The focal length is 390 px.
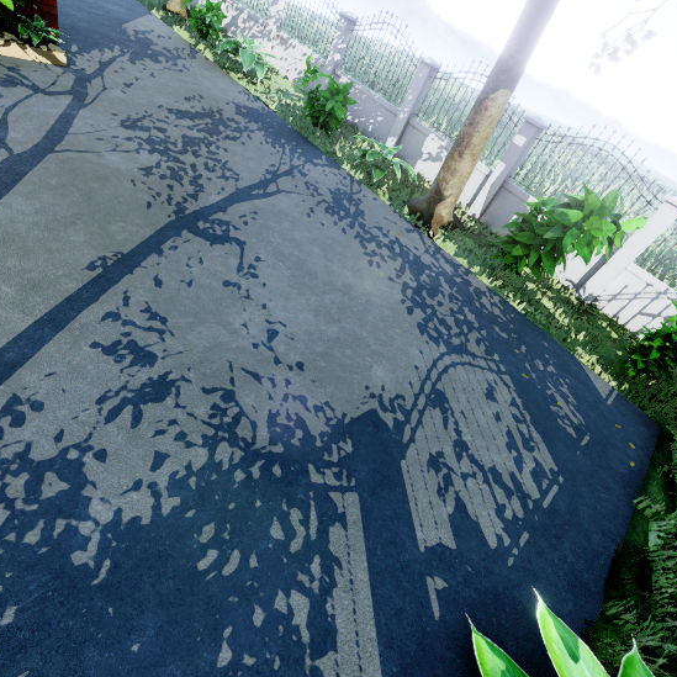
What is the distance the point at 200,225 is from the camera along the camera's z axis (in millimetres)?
5502

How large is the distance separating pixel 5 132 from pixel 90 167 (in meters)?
1.13

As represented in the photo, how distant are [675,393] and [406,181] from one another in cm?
739

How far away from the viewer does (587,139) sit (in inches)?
2667

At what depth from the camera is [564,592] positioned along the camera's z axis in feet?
11.7

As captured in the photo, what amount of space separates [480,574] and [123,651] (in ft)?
8.78

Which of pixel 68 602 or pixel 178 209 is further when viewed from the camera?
pixel 178 209

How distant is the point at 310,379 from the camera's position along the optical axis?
4226 millimetres

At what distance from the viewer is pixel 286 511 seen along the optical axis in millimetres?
3145

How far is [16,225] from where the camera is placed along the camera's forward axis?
4213 millimetres

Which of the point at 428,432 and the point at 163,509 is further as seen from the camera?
the point at 428,432

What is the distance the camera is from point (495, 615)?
3.18m

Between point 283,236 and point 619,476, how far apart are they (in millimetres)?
5664

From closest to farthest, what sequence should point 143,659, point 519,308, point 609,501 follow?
point 143,659
point 609,501
point 519,308

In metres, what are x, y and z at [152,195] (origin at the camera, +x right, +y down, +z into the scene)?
(-2.64, -2.04, 5.57)

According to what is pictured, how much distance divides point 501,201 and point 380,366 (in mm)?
7054

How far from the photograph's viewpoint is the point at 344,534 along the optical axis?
10.5ft

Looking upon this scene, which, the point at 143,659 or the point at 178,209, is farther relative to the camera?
the point at 178,209

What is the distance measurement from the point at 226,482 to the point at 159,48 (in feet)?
41.4

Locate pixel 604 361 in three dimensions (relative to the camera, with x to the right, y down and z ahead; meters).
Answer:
(4.96, 0.43, 7.34)

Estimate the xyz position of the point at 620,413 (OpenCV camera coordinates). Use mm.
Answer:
(4390, 1161, 6149)

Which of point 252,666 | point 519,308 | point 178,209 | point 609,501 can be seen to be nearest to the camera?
point 252,666

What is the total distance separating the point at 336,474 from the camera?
139 inches
